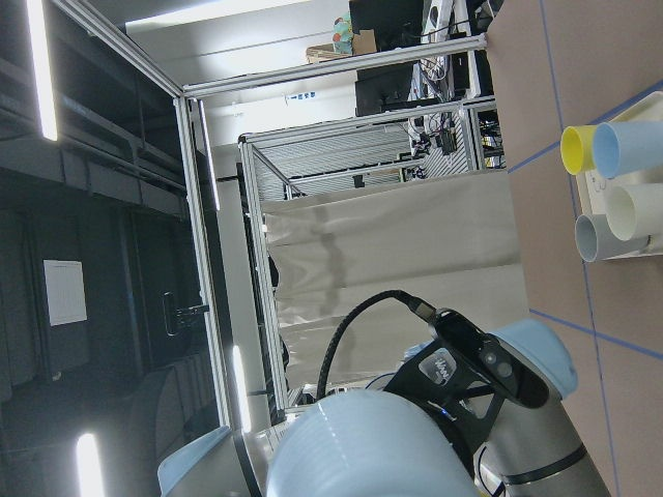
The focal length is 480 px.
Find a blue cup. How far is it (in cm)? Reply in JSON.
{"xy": [625, 147], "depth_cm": 62.3}
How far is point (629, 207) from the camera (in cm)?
64.3
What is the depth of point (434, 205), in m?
1.916
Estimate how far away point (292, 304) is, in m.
1.977
